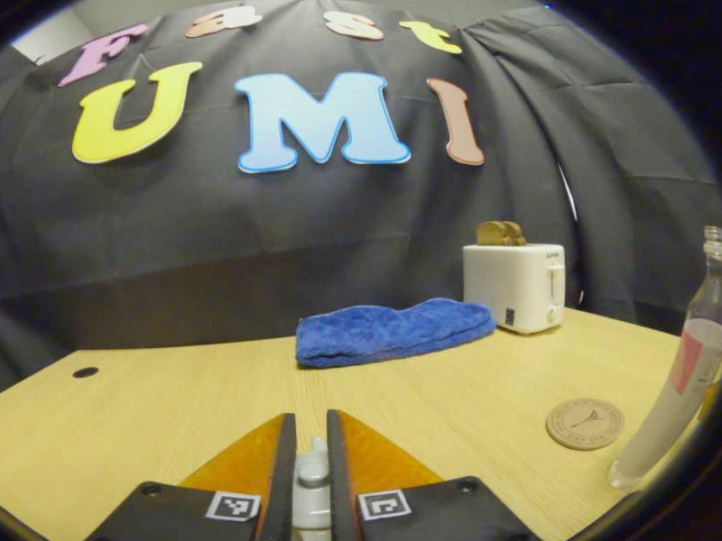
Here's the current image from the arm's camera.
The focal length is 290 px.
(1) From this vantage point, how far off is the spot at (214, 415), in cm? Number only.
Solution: 25.8
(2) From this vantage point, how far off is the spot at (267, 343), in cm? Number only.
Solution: 53.1
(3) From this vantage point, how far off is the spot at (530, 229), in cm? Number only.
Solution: 72.2
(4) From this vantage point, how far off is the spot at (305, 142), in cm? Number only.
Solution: 54.5
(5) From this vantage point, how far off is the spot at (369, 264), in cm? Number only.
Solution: 59.4
